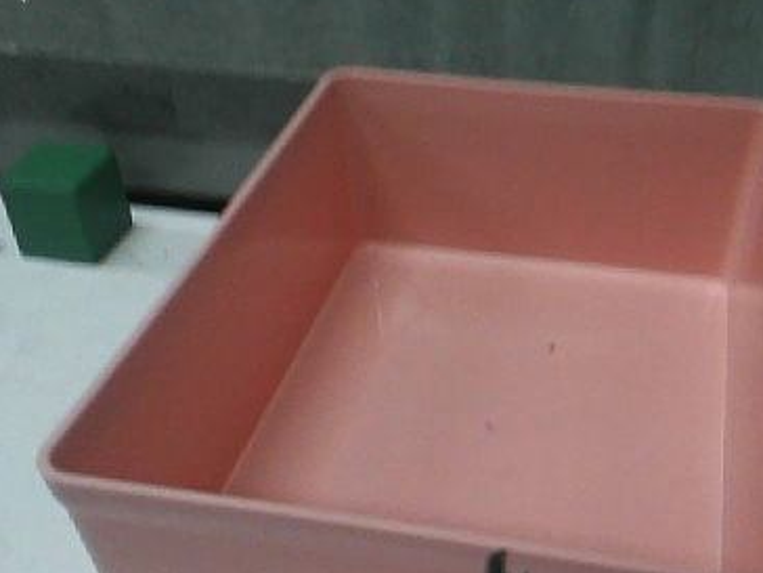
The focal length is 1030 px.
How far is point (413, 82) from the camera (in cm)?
54.3
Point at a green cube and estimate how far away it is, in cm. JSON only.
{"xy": [63, 198], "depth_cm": 57.9}
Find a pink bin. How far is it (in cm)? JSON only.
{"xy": [478, 320], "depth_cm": 55.5}
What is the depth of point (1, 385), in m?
0.524
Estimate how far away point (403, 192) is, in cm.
58.5
